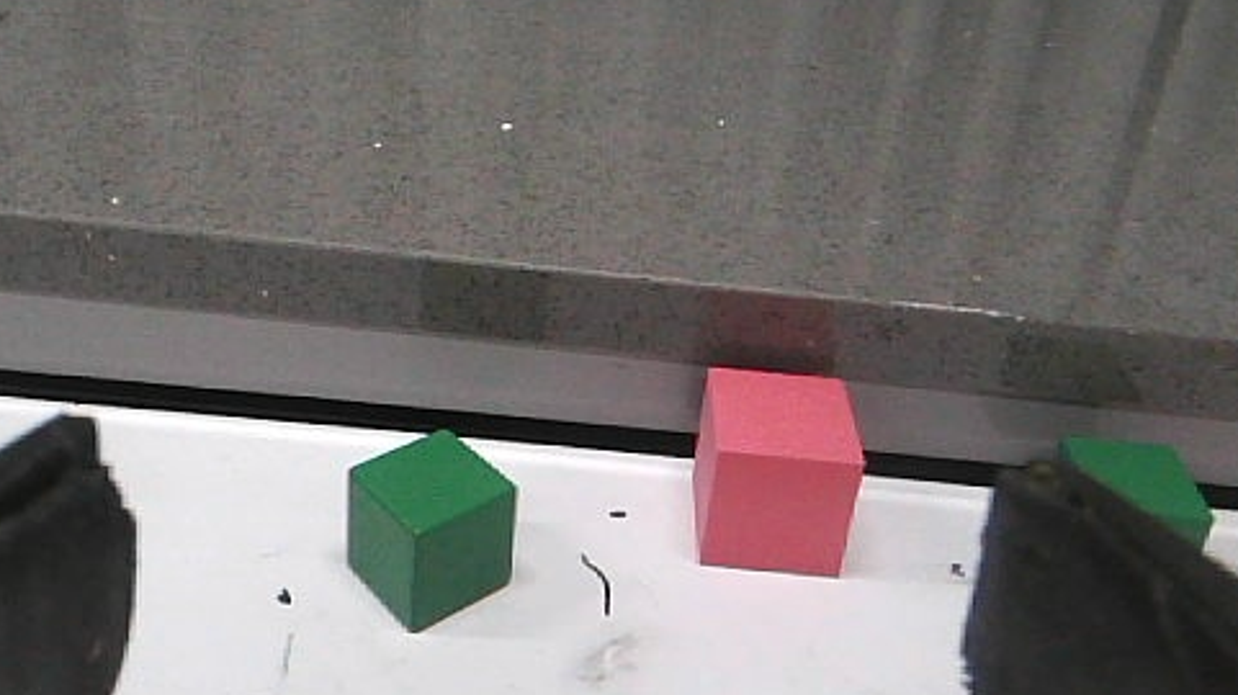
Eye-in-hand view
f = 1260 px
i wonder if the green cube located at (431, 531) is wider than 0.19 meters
no
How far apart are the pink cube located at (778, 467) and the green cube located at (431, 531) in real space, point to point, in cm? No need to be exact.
roughly 14 centimeters
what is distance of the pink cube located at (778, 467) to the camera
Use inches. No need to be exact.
roughly 20 inches
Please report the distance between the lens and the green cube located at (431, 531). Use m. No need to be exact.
roughly 0.46 meters
